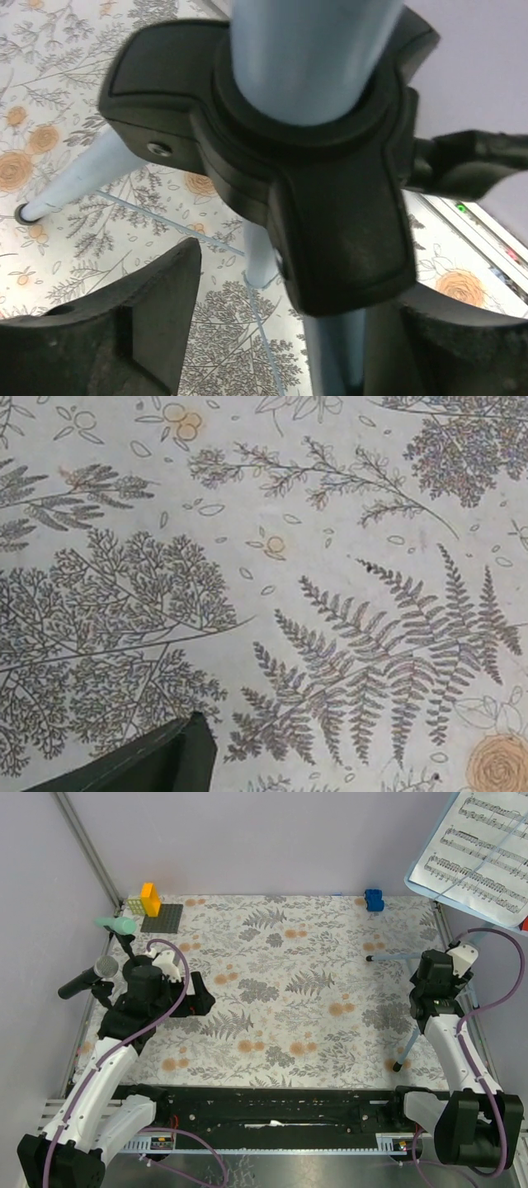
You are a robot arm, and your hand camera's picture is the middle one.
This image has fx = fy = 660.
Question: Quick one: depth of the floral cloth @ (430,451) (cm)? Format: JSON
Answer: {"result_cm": 32.7}

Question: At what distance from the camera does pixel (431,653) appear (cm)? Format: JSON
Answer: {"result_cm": 31.6}

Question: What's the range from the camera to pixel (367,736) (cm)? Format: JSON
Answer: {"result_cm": 30.8}

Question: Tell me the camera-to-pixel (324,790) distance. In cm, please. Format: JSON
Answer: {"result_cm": 30.2}

